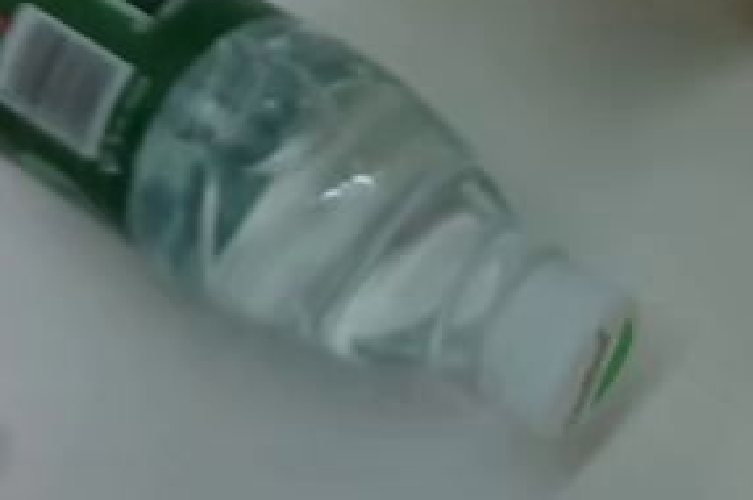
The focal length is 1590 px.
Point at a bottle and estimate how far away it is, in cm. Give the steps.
Pixel: (293, 193)
Edge pixels: (192, 289), (333, 37)
Size in the image = √((333 - 192)² + (289 - 37)²) = 289 px
Physical size ≈ 5.9 cm
Depth = focal length × physical size / size in the image = 1590 × 5.9 / 289 = 32.5 cm
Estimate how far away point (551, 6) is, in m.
0.387
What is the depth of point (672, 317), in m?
0.341
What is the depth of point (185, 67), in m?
0.316
